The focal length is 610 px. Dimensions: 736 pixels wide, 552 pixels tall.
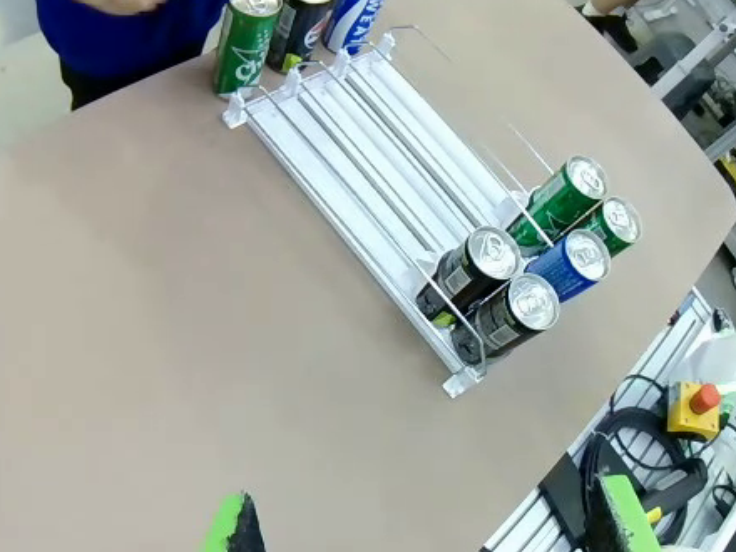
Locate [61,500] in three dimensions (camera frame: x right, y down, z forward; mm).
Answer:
(-251, 177, 424)

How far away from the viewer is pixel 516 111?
2.596 ft

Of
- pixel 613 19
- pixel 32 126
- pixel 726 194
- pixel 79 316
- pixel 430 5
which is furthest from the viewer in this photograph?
pixel 613 19

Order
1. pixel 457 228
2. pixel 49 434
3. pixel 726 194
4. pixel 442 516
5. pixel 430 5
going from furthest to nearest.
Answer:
pixel 726 194 > pixel 430 5 > pixel 457 228 > pixel 442 516 > pixel 49 434

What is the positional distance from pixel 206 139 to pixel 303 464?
0.341 m

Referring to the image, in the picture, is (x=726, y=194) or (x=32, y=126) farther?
(x=32, y=126)

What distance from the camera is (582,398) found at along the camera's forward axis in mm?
635

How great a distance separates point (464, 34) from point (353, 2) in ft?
0.771

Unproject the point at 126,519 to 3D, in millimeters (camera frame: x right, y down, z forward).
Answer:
(-198, 193, 437)

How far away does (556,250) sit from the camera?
53.4 centimetres

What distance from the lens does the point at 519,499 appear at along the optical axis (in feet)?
1.832

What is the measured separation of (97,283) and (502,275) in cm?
35.6

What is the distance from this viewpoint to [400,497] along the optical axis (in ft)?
1.710

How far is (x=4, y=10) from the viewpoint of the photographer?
159.9cm

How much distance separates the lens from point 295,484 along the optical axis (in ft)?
1.626

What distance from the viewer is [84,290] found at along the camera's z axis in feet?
1.649

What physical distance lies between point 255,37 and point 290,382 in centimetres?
33.5

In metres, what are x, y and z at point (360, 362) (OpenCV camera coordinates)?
(-0.007, 0.080, 0.563)

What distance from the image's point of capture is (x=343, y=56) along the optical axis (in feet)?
2.285

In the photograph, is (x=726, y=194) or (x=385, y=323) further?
(x=726, y=194)

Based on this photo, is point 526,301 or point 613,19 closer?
point 526,301

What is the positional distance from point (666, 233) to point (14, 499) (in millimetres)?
855

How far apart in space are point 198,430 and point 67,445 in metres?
0.113
